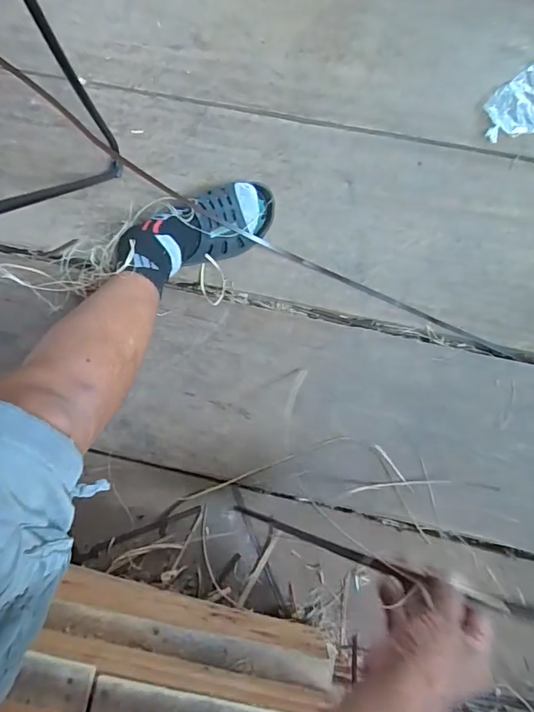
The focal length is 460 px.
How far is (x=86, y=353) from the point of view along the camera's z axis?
430 mm

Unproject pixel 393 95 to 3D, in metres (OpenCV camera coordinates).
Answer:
(0.209, -0.432, 0.736)

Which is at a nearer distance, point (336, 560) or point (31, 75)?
point (336, 560)

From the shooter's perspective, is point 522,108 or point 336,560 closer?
point 336,560

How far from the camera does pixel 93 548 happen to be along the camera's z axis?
0.66 m

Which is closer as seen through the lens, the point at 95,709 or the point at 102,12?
the point at 95,709

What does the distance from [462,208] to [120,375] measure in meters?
0.58

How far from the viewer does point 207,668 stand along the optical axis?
449 mm

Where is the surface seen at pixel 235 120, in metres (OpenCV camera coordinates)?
(-0.052, -0.396, 0.743)

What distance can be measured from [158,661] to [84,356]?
287mm

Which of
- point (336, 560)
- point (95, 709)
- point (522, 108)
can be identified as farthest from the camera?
point (522, 108)

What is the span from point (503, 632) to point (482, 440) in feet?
0.79

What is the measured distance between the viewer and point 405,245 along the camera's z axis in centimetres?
71.6

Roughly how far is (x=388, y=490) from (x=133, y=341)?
40.6 cm

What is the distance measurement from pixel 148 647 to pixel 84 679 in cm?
6.8

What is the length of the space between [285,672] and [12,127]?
859 millimetres

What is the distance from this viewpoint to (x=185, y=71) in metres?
0.75

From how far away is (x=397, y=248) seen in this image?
717mm

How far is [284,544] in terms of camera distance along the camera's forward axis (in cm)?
66.2

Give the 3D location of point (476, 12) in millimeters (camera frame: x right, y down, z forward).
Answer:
(356, -585, 748)

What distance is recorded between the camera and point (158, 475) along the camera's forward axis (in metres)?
0.67

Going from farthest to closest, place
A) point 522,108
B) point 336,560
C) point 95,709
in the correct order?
point 522,108 → point 336,560 → point 95,709

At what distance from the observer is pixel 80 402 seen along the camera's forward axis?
1.270 feet
